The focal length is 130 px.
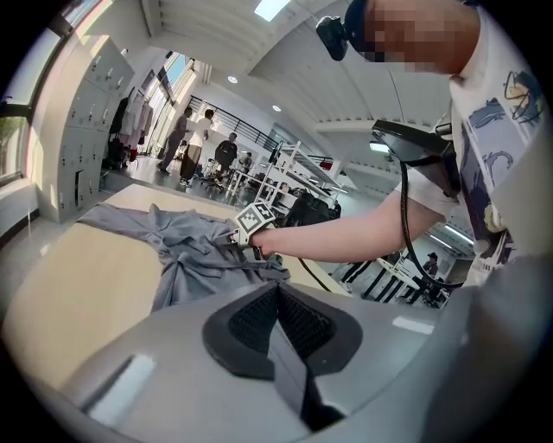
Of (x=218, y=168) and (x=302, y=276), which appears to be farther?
(x=218, y=168)

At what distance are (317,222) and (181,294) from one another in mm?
1896

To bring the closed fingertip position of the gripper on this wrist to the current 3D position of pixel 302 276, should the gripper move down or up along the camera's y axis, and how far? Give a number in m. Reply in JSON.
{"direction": "down", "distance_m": 0.188}

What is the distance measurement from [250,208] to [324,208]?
67.11 inches

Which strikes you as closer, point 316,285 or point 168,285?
point 168,285

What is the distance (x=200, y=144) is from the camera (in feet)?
7.96

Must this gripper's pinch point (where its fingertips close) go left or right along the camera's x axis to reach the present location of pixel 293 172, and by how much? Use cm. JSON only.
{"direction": "right", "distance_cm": 35.4}

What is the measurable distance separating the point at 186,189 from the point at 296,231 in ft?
9.45

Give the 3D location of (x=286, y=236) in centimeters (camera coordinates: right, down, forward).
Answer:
(3.1, 4.5, 33.2)

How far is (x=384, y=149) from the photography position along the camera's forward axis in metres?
1.71

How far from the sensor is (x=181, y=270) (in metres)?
0.26

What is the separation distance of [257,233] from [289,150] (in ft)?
8.48

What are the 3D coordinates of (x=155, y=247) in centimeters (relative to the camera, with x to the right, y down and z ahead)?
(-32.3, 7.6, 27.9)

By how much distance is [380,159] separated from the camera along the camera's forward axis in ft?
8.48

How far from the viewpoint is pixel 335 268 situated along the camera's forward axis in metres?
2.70

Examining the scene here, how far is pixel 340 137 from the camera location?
2692 millimetres

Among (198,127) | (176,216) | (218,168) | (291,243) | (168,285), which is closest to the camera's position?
(168,285)

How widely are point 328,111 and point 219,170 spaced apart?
2.82 m

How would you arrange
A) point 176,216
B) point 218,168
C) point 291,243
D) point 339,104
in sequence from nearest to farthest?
point 291,243
point 176,216
point 339,104
point 218,168

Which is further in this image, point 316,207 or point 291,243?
point 316,207

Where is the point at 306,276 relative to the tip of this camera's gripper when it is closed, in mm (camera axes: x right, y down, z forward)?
(130, 195, 422)

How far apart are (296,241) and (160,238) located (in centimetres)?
38.0

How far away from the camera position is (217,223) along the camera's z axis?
60.8 cm

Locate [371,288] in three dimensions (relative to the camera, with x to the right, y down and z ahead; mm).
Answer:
(1888, 1343, 2008)

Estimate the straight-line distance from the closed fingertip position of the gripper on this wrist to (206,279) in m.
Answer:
0.27

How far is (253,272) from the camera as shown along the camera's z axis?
15.40 inches

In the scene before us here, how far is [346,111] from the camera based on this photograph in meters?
1.78
